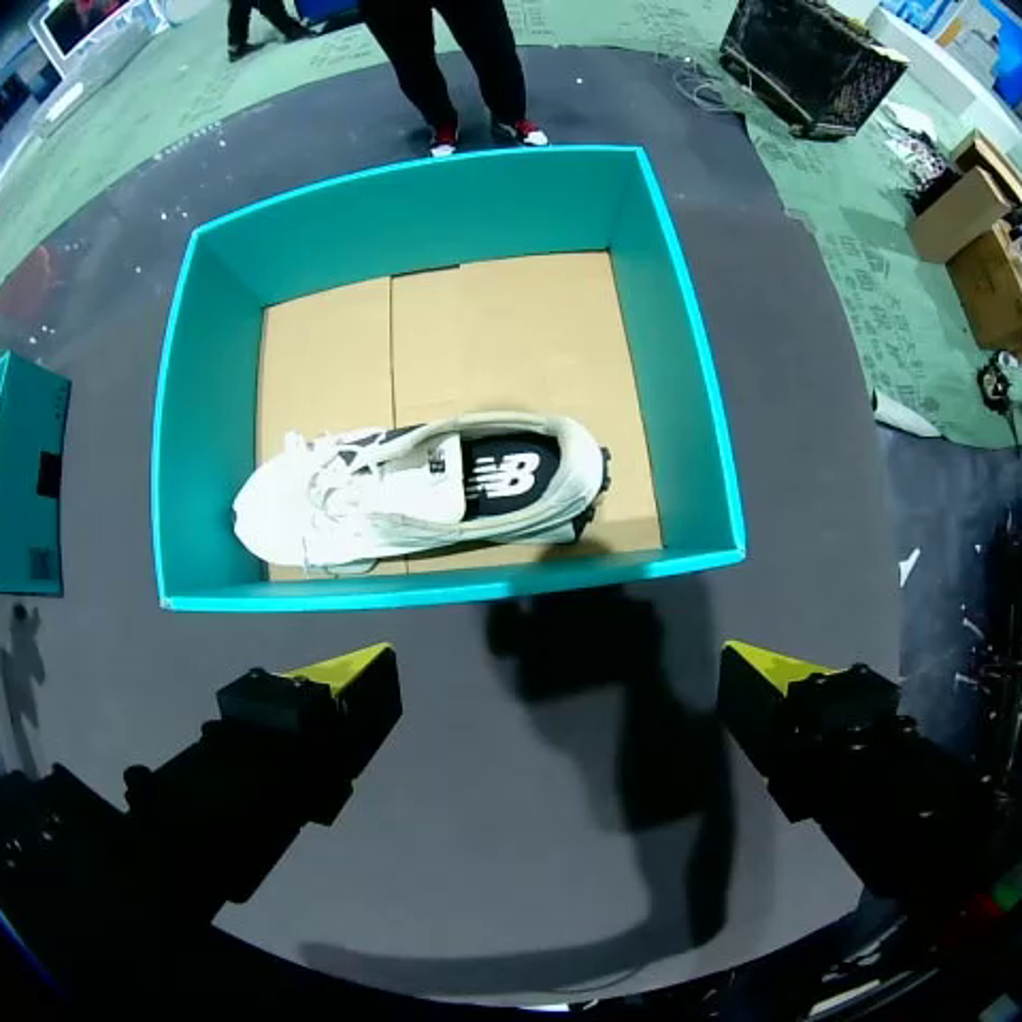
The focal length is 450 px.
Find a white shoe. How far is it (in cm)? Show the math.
Pixel: (424, 490)
Edge pixels: (414, 427), (429, 553)
Apparent span = √((429 − 414)² + (553 − 427)²) = 127 px
True span ≈ 7.9 cm
Depth = focal length × true span / apparent span = 450 × 7.9 / 127 = 28.0 cm
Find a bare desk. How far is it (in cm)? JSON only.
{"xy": [505, 850], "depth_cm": 32.2}
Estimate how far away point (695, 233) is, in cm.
41.4
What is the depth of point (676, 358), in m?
0.281
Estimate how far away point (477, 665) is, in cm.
34.6
